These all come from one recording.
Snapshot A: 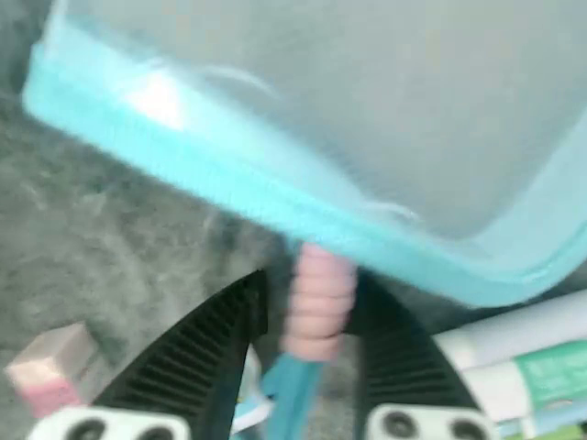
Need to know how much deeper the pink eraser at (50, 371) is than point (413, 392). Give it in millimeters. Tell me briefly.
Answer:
Something like 29mm.
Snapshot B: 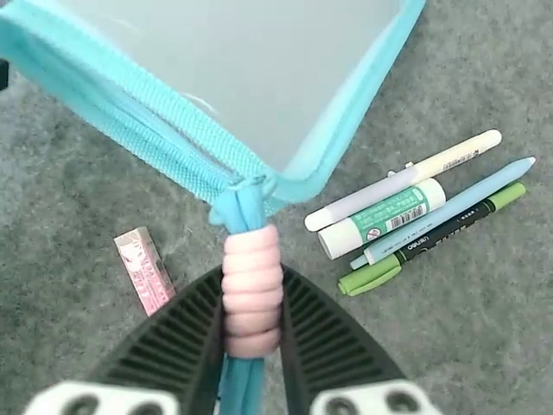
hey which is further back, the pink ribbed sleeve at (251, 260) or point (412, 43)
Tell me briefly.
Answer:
Point (412, 43) is more distant.
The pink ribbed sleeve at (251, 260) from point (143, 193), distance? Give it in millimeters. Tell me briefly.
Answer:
Just about 156mm.
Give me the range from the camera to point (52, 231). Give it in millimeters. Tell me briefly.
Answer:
Close to 240mm.
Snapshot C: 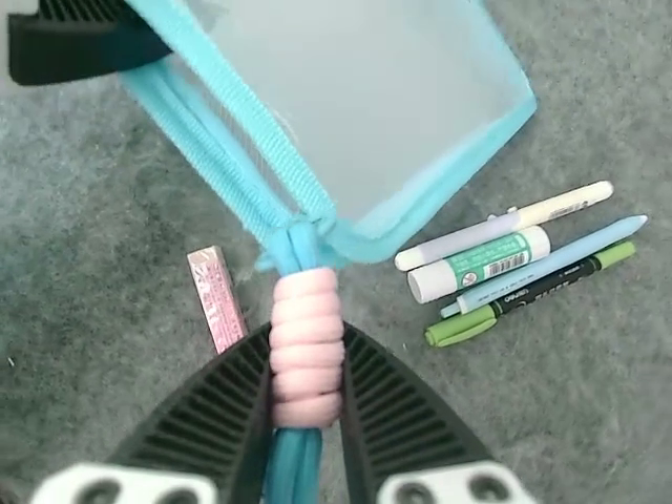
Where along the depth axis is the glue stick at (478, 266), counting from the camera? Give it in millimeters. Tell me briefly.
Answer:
The glue stick at (478, 266) sits about 266mm away.
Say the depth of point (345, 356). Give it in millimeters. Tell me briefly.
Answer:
It's about 115mm away.
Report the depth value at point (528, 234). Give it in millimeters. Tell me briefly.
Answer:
275mm.
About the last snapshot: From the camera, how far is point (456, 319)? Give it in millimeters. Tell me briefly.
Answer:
Somewhere near 269mm.
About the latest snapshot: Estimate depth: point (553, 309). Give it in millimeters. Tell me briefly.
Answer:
Approximately 286mm.
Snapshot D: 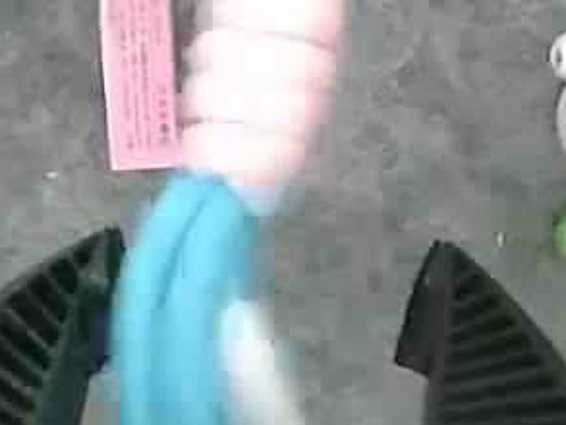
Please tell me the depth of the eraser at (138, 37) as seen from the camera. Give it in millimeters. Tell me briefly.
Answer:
That's 187mm.
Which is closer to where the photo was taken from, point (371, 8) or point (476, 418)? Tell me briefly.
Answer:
Point (476, 418) is nearer.
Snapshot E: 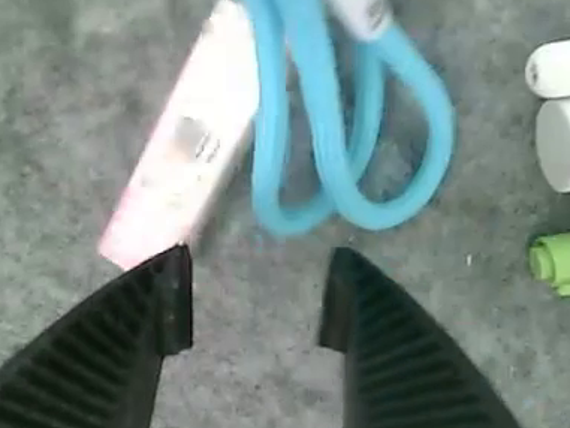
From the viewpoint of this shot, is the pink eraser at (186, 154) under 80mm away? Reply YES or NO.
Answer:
NO
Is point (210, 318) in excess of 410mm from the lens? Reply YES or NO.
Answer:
NO
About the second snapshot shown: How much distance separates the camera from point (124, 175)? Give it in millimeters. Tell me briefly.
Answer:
Point (124, 175) sits about 244mm away.
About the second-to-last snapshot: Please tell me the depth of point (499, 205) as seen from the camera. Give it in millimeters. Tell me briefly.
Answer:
Somewhere near 227mm.
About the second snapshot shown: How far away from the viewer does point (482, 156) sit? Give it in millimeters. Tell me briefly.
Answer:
Close to 269mm.
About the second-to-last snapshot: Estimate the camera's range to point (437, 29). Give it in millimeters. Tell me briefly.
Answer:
213mm from the camera.
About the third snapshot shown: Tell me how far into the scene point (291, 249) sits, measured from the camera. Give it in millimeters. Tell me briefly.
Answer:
It's about 122mm away.
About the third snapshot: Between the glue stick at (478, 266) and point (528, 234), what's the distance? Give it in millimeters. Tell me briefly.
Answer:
roughly 37mm
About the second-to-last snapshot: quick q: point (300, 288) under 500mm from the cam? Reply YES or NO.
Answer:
YES
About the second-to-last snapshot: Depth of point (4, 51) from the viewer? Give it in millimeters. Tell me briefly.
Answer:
Around 197mm.
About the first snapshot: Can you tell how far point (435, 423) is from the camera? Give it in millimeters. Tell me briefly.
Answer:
Close to 75mm.
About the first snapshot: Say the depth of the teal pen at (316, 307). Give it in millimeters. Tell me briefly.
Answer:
It's 105mm away.
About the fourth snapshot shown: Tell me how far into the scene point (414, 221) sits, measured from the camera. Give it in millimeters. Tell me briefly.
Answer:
Around 225mm.
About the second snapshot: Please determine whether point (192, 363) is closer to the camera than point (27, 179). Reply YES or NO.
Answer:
YES
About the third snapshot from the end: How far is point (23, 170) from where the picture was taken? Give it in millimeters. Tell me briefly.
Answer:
257mm from the camera.
